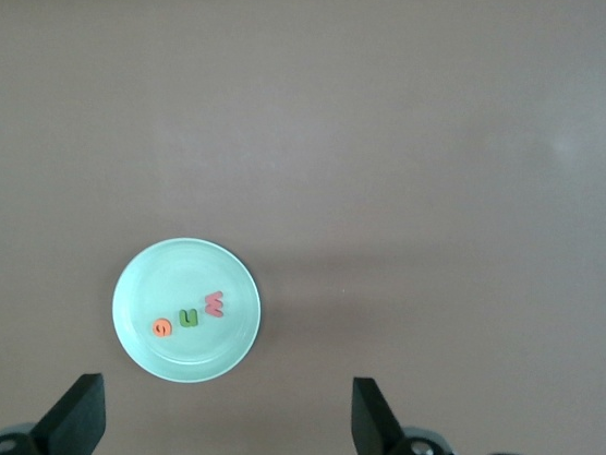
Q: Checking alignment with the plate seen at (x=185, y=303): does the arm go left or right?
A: left
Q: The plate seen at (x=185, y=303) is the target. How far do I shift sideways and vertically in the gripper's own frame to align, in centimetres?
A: left by 8.8 cm / down by 8.9 cm
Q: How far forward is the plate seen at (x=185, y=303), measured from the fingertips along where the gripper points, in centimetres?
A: 41.5 cm
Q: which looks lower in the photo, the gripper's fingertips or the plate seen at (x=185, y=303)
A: the gripper's fingertips
